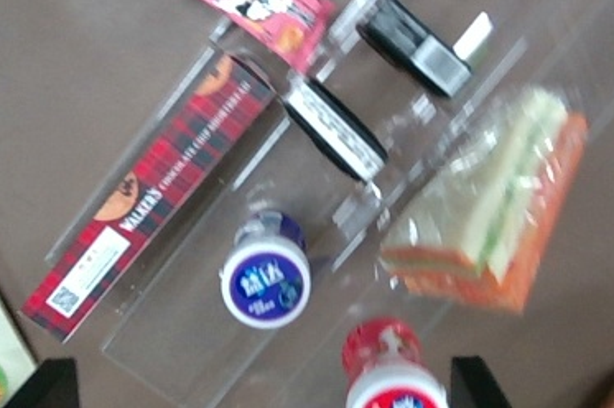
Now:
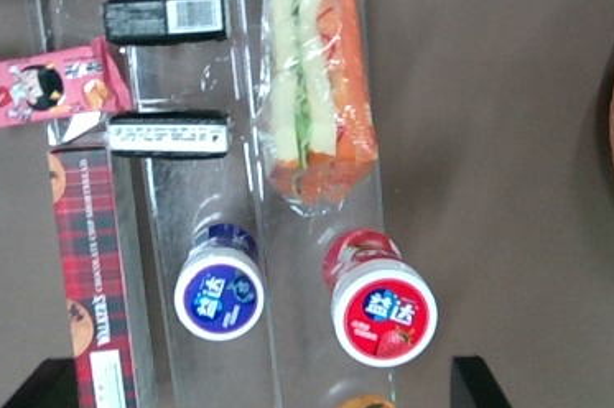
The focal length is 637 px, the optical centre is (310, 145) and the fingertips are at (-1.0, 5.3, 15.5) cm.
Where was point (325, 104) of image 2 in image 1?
[514, 235]
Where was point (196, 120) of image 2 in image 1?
[367, 139]
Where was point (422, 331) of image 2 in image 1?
out of view
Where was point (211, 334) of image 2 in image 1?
[233, 307]
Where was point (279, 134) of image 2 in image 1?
[472, 231]
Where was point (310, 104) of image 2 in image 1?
[505, 226]
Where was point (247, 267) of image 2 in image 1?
[308, 283]
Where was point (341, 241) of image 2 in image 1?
[383, 323]
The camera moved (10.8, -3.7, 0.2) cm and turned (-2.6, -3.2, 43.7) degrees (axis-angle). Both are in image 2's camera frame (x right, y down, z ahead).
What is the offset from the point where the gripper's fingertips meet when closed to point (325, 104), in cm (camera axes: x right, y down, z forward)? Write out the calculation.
Match in image 1: (514, 235)
Lens distortion: small
Corrected for the turn = (514, 235) rotated by (2.6, 3.2, -43.7) degrees = (546, 28)
Disparity in x = 546 - 325 = 221 px
Pixels from centre = 546 - 310 = 236 px
Depth = (focal length × move right - pixels from centre × move ahead) / disparity = (637 × 10.8 - 236 × 0.2) / 221 = (6879.6 - 47.2) / 221 = 6832.4 / 221 = 30.9 cm
Right of the camera = (x - centre x) × depth / focal length = (325 - 310) × 30.9 / 637 = 0.7 cm
Down from the camera = (y - centre y) × depth / focal length = (104 - 145) × 30.9 / 637 = -2.0 cm
From the fingertips = (right, down, depth) - fingertips = (0.7, -2.0, 30.9) - (-1.0, 5.3, 15.5) = (1.7, -7.3, 15.4) cm
Between the fingers? no
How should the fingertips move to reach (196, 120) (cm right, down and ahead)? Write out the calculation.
Match in image 1: (367, 139)
Lens distortion: small
Corrected for the turn = (367, 139) rotated by (2.6, 3.2, -43.7) degrees = (369, 62)
Disparity in x = 369 - 196 = 173 px
Pixels from centre = 369 - 310 = 59 px
Depth = (focal length × move right - pixels from centre × move ahead) / disparity = (637 × 10.8 - 59 × 0.2) / 173 = (6879.6 - 11.8) / 173 = 6867.8 / 173 = 39.7 cm
Right of the camera = (x - centre x) × depth / focal length = (196 - 310) × 39.7 / 637 = -7.1 cm
Down from the camera = (y - centre y) × depth / focal length = (120 - 145) × 39.7 / 637 = -1.6 cm
From the fingertips = (right, down, depth) - fingertips = (-7.1, -1.6, 39.7) - (-1.0, 5.3, 15.5) = (-6.1, -6.9, 24.2) cm
Between the fingers? no
